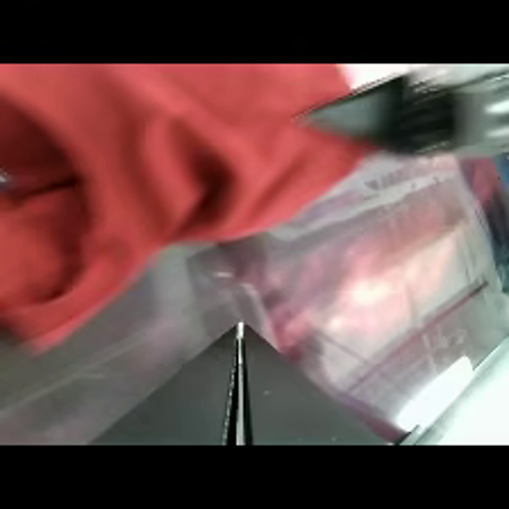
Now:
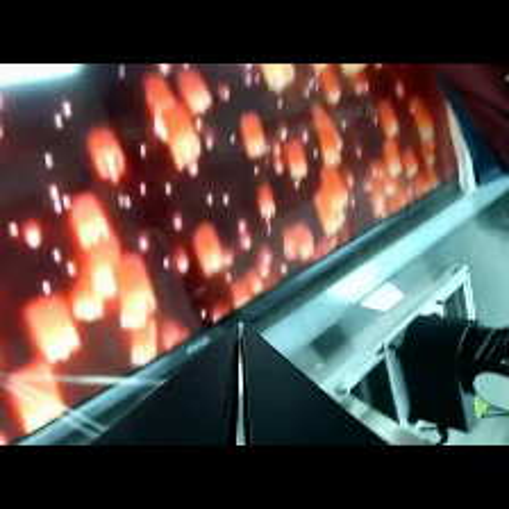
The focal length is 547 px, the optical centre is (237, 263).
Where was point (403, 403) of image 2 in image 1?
out of view
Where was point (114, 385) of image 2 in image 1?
out of view
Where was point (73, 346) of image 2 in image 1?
out of view
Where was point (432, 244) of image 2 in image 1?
out of view
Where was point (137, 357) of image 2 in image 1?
out of view
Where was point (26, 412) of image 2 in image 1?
out of view
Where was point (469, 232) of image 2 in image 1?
out of view
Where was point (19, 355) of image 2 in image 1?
out of view
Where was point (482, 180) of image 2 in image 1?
out of view
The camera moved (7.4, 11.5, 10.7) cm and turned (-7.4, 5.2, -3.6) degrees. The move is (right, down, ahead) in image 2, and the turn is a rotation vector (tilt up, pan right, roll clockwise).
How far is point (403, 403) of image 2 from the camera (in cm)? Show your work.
Same point in image 1: out of view, so can't triangulate
Estimated depth ≈ 70.4 cm
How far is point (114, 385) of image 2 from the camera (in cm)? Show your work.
Same point in image 1: out of view, so can't triangulate
Estimated depth ≈ 43.0 cm
